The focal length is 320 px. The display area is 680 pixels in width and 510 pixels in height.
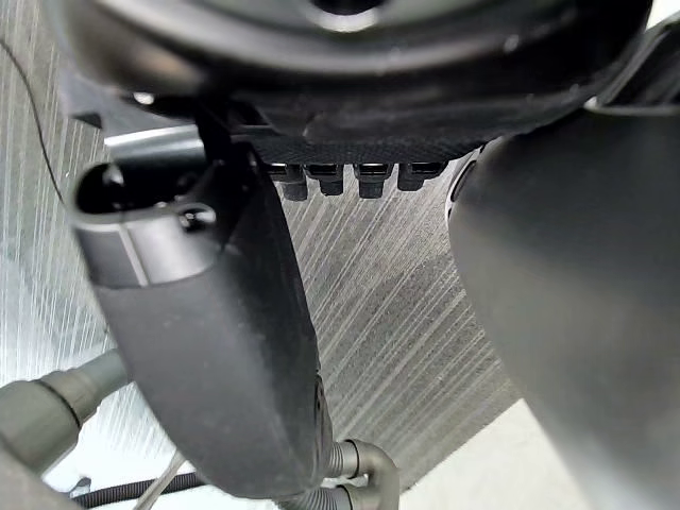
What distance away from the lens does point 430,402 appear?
0.79 m

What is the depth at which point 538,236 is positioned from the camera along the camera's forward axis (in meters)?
0.11

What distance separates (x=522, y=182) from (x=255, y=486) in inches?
5.09

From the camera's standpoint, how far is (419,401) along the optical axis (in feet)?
2.62

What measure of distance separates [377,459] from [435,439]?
1.715ft

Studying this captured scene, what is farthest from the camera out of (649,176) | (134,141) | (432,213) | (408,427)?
(408,427)

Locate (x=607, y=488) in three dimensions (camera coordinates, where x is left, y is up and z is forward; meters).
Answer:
(-0.070, -0.060, 0.084)

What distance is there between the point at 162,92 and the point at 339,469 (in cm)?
44.0

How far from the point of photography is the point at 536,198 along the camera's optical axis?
0.381ft

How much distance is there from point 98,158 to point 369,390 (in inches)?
32.92

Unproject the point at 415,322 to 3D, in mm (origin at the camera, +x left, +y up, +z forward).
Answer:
(-154, -133, 697)

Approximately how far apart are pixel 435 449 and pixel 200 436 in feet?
3.18

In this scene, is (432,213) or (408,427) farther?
(408,427)

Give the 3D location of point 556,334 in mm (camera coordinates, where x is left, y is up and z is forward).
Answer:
(-65, -23, 100)

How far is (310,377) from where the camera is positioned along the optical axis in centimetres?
7.6

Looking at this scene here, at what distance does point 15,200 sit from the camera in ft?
2.79

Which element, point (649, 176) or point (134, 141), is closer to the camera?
point (134, 141)

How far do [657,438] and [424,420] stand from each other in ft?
2.77

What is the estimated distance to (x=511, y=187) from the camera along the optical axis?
127 millimetres

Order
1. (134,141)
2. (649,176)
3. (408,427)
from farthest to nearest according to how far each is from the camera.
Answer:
(408,427)
(649,176)
(134,141)

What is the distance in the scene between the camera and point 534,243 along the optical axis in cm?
11.1

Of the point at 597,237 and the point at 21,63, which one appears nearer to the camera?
the point at 597,237

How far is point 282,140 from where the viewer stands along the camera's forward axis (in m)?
0.06
